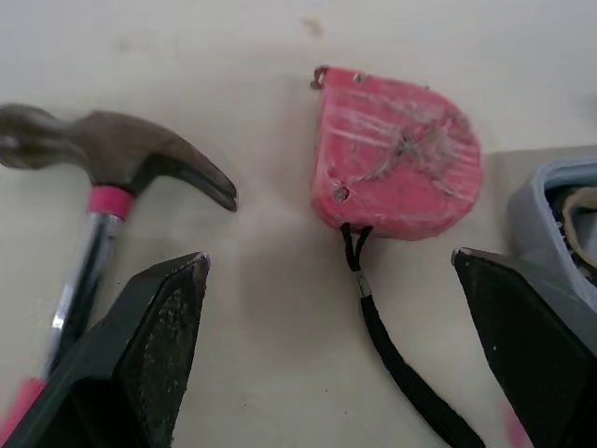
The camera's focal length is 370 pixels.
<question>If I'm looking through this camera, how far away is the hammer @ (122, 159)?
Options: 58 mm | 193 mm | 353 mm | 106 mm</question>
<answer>106 mm</answer>
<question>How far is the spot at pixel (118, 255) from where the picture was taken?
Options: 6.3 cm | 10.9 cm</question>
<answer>10.9 cm</answer>
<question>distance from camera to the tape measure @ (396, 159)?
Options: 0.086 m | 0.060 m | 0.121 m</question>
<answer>0.121 m</answer>
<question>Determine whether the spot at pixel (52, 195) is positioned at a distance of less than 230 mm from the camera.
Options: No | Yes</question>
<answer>Yes</answer>
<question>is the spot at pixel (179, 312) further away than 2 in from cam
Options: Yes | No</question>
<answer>Yes</answer>
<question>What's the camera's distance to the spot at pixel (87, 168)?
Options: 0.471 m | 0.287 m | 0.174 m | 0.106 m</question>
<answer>0.106 m</answer>
